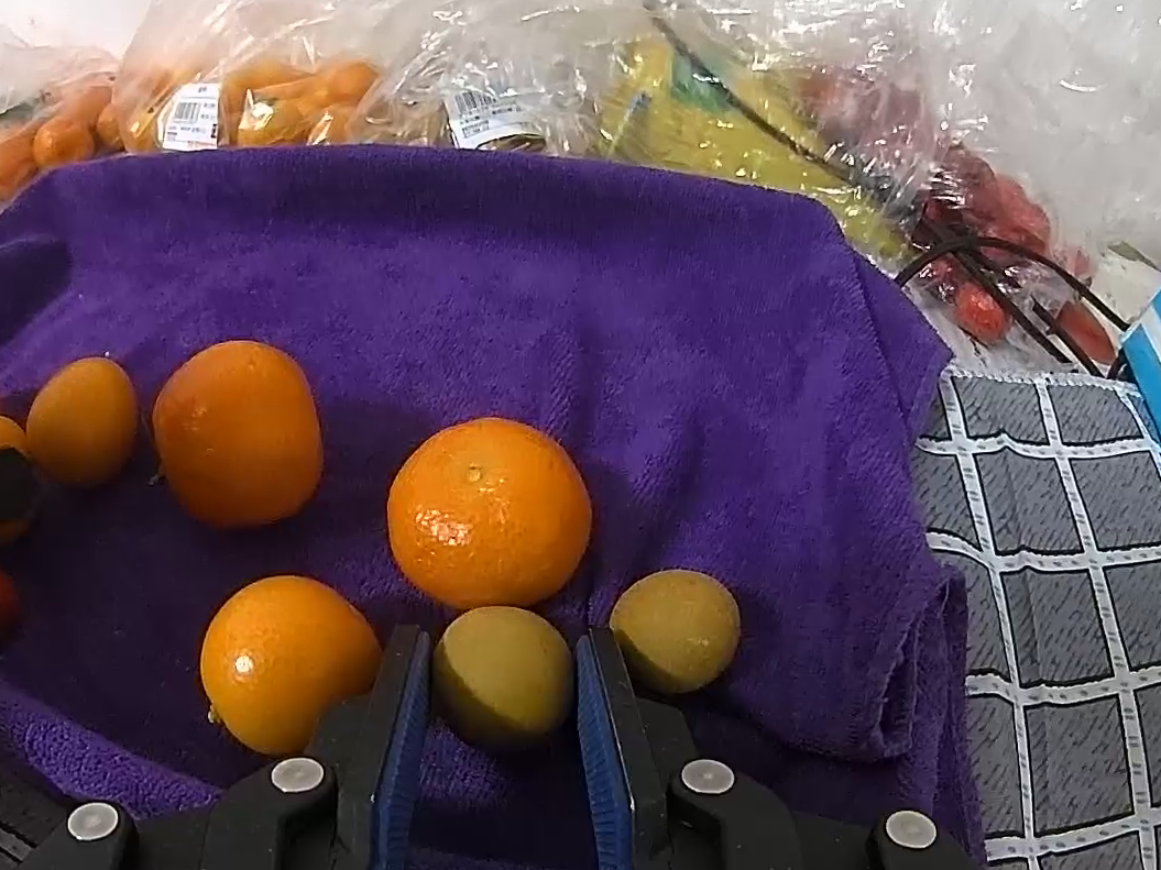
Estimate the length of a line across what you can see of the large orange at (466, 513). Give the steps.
Real size ≈ 4.0 cm
Endpoints: (387, 519), (590, 506)
Apparent size = sqrt((590 - 387)^2 + (519 - 506)^2) = 203 px
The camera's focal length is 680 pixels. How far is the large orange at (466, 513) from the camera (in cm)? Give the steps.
Distance = focal length * real size / apparent size = 680 * 4.0 / 203 = 13.4 cm
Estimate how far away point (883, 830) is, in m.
0.06
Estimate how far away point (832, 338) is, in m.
0.16
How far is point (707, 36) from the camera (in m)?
0.21
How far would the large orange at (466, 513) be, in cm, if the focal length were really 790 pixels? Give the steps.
Distance = focal length * real size / apparent size = 790 * 4.0 / 203 = 15.6 cm
